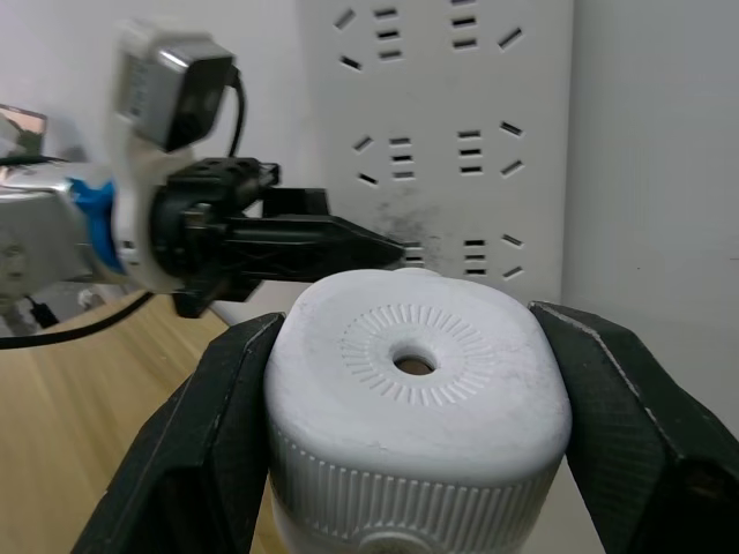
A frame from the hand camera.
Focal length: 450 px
- Can you tell how far the spot at pixel (415, 87) is from the camera? (in cm) Roughly is fine.
- Around 15cm.
- Not the pixel distance, the real one: how far is the spot at pixel (408, 208) from the mosquito repellent heater at (416, 382)? (in cm) Roughly is fine.
- Around 10cm.
- The mosquito repellent heater at (416, 382) — depth? (in cm) Roughly is fine.
- Around 8cm.
- What's the additional depth of the spot at pixel (487, 272) compared with the spot at pixel (664, 438)? (in cm) Roughly is fine.
- Around 12cm.
- Say the depth of the spot at pixel (484, 64). (in cm) Roughly is fine.
- Around 14cm.
